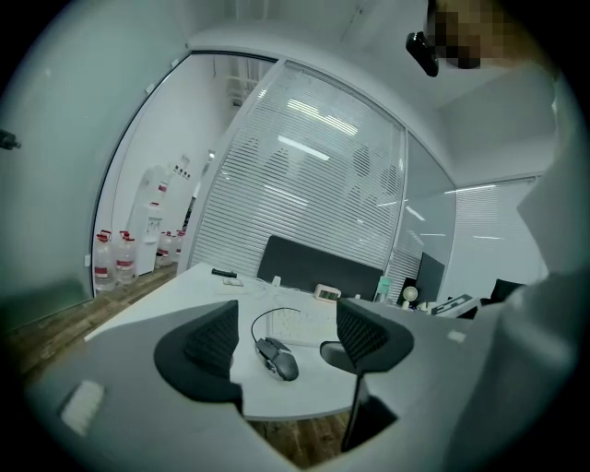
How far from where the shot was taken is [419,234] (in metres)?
1.010

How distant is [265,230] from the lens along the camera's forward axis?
0.726 m

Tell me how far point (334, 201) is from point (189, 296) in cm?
83.2

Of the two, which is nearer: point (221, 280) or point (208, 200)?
point (221, 280)

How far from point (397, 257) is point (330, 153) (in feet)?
3.022

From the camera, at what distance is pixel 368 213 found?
2.865ft

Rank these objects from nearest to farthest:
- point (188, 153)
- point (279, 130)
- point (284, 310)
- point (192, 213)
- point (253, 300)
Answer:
point (284, 310) < point (253, 300) < point (192, 213) < point (279, 130) < point (188, 153)

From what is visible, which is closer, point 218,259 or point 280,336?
point 280,336

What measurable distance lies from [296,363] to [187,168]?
9.225 feet

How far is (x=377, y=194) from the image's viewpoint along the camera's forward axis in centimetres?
89.2

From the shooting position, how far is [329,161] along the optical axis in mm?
801

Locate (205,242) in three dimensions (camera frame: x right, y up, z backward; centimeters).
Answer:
(-45.8, -4.4, -65.5)

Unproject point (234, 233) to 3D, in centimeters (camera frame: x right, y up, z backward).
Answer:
(-30.3, 0.4, -69.0)

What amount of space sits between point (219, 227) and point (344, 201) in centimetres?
73.5

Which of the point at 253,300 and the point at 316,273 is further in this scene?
the point at 316,273

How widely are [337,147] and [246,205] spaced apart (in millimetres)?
695

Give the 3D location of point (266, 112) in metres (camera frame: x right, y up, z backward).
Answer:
(-0.164, 0.763, -0.701)

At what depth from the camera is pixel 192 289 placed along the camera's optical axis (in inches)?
15.50

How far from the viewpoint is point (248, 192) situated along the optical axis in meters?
0.699

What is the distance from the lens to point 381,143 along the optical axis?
2.980ft

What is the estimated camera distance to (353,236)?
84.8cm

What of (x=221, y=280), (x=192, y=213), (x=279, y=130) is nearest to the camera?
(x=221, y=280)

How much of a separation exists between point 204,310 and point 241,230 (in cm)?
67.5
